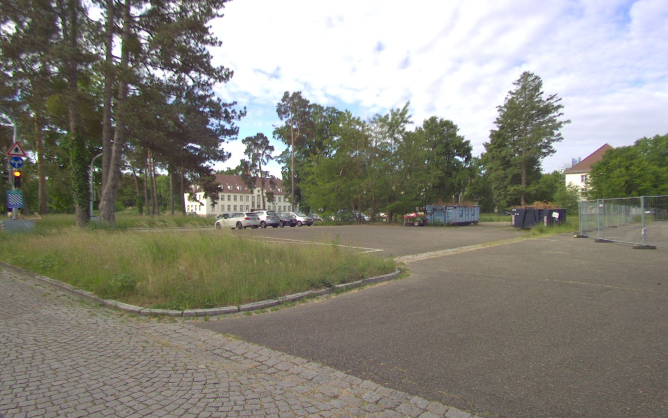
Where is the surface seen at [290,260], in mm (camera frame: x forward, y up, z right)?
(9161, -1116, -968)

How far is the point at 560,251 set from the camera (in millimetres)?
15402

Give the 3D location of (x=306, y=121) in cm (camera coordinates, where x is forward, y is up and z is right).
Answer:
(7466, 1536, -510)

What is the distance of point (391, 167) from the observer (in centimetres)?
3425

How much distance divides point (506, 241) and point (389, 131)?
1683cm

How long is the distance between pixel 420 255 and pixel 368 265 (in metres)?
5.43

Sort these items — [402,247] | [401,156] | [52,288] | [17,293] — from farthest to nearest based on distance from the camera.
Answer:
[401,156]
[402,247]
[52,288]
[17,293]

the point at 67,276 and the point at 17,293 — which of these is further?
the point at 67,276

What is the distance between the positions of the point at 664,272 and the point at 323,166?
1115 inches

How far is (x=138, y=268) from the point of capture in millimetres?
8278

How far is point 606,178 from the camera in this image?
2671 inches

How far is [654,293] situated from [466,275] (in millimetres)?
3387

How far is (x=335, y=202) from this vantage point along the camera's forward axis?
42.5 meters

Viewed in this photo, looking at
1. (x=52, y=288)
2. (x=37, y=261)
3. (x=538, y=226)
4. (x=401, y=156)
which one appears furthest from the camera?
(x=401, y=156)

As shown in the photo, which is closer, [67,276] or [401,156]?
[67,276]

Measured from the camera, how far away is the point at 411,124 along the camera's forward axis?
36142 millimetres

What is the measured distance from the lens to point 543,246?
56.8 ft

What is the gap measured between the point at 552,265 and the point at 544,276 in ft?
8.90

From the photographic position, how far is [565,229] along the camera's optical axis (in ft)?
94.6

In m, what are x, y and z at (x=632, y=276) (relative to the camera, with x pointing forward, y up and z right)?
(9.51, -1.44, 6.54)

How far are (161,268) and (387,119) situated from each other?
97.1ft

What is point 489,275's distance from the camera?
9769mm
